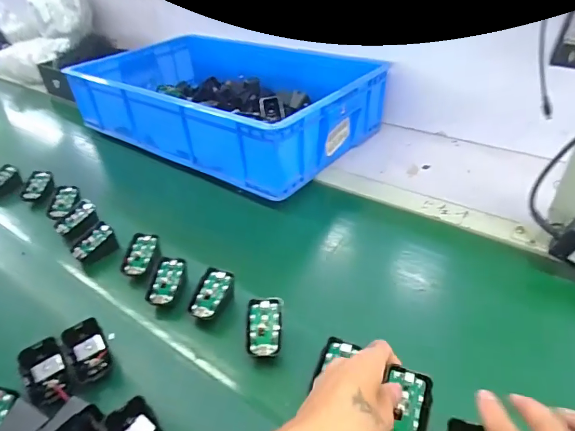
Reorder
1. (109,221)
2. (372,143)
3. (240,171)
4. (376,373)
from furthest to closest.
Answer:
(372,143) > (240,171) > (109,221) > (376,373)

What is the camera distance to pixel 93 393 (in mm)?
455

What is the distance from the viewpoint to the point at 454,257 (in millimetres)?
734

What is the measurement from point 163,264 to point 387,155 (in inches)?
19.27

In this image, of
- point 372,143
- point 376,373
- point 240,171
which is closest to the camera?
point 376,373

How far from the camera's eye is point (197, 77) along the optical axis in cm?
123.1

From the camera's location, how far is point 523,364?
0.674 m

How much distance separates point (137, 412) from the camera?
402 millimetres

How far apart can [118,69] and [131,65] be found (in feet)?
0.129

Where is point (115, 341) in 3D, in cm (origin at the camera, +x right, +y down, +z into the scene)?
(-19.6, 14.4, 46.3)

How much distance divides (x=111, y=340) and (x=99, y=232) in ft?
0.795

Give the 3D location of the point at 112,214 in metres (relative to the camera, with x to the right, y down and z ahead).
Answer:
(-0.292, -0.001, 0.679)

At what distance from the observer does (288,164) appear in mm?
702

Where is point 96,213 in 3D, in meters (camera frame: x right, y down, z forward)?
(-0.323, -0.003, 0.688)

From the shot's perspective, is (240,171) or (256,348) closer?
(256,348)

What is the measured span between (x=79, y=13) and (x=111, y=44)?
201mm

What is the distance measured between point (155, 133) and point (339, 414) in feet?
2.386

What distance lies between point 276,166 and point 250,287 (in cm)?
21.5

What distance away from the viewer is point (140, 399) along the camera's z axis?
40.5cm

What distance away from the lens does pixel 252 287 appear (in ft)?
2.363

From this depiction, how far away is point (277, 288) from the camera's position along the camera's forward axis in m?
0.749

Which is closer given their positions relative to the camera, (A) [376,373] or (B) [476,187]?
(A) [376,373]

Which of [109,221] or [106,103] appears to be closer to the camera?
[109,221]
